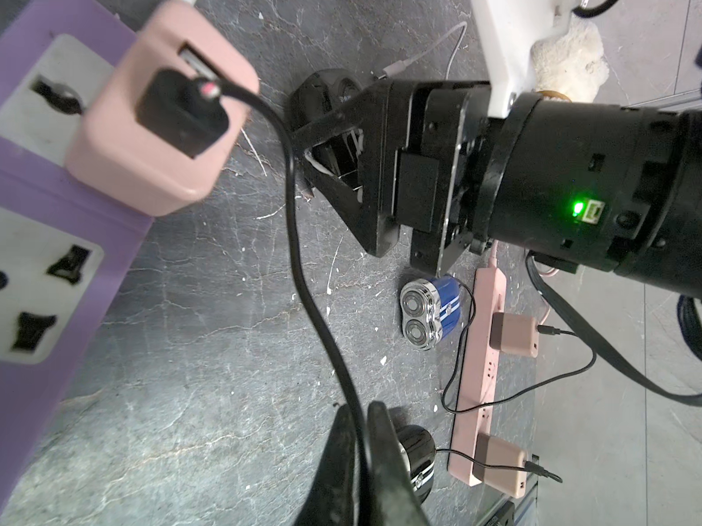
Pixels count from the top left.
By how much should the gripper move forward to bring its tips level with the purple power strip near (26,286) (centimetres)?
Still 0.6 centimetres.
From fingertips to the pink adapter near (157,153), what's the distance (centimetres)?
I estimate 8.9 centimetres.
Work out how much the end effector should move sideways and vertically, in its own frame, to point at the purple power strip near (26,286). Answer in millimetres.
You'd move 90 millimetres to the left and 45 millimetres up.
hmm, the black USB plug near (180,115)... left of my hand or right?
Left, no doubt.
